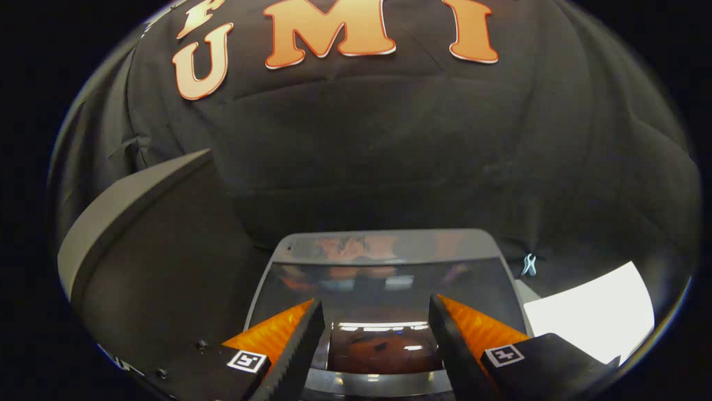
<question>Checking: how far is the spot at pixel (366, 215) from the spot at pixel (550, 164)?
[A] 0.796 metres [B] 0.551 metres</question>
<answer>[A]</answer>
<question>Distance to the spot at pixel (366, 215) exceeds distance to the spot at pixel (264, 138) by how much?
[A] 0.239 metres [B] 0.145 metres</question>
<answer>[B]</answer>
<question>Not the pixel distance, the real one: how far is the spot at pixel (264, 138) from the spot at pixel (405, 167)?
[A] 0.286 metres [B] 0.108 metres [C] 0.465 metres [D] 0.176 metres</question>
<answer>[C]</answer>
<question>How far does the spot at pixel (405, 167) lie from the point of view of this shot?
[A] 0.688 metres [B] 0.368 metres [C] 1.285 metres [D] 0.197 metres</question>
<answer>[A]</answer>
<question>Let me know the depth of the spot at pixel (468, 328).
[A] 0.032 metres [B] 0.053 metres [C] 0.088 metres [D] 0.145 metres</question>
<answer>[C]</answer>
